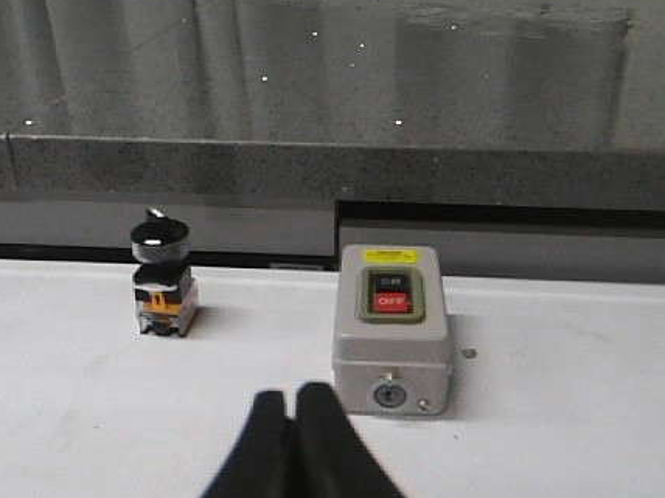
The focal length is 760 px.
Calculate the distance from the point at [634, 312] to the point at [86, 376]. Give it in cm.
32.5

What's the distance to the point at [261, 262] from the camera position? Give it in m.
0.531

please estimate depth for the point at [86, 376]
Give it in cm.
41.8

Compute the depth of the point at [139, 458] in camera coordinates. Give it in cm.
36.1

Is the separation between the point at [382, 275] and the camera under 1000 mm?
yes

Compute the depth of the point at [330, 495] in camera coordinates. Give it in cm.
8.3

